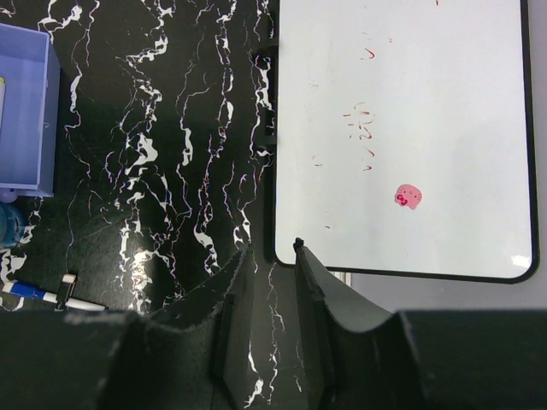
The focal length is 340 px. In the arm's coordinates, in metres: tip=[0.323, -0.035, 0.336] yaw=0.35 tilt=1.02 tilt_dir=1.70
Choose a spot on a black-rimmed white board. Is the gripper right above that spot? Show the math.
Black-rimmed white board: pixel (402, 137)
Going straight down, the gripper lands at: (194, 249)
Gap right in the picture ≈ 0.213 m
Gap up in the picture ≈ 0.126 m
Picture right, in the arm's axes = (cos(yaw), sin(yaw)) = (cos(0.35), sin(0.35)) = (0.939, 0.343)
Picture up, in the arm's axes = (-sin(yaw), cos(yaw)) = (-0.343, 0.939)
Move = gap right × picture right + gap up × picture up = 0.213 × (0.939, 0.343) + 0.126 × (-0.343, 0.939) = (0.157, 0.191) m
Goal = tip + move = (0.323, -0.035) + (0.157, 0.191) = (0.480, 0.156) m
Length of the move = √(0.157² + 0.191²) = 0.247 m
Lined up (within 0.02 m)? 0.247 ≥ 0.02, so no
